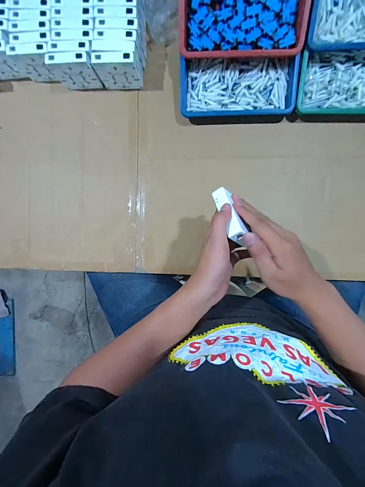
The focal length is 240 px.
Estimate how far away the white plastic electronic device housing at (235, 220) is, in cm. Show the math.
Edge pixels: (215, 190), (245, 248)
Physical span ~ 9.7 cm
Span in pixels = sqrt((245 - 215)**2 + (248 - 190)**2) = 65 px
Distance from the camera = focal length * physical span / span in pixels = 240 * 9.7 / 65 = 35.8 cm
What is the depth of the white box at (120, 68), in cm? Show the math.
Edge pixels: (94, 71), (143, 71)
Physical span ~ 10.3 cm
Span in pixels = 143 - 94 = 49 px
Distance from the camera = focal length * physical span / span in pixels = 240 * 10.3 / 49 = 50.4 cm
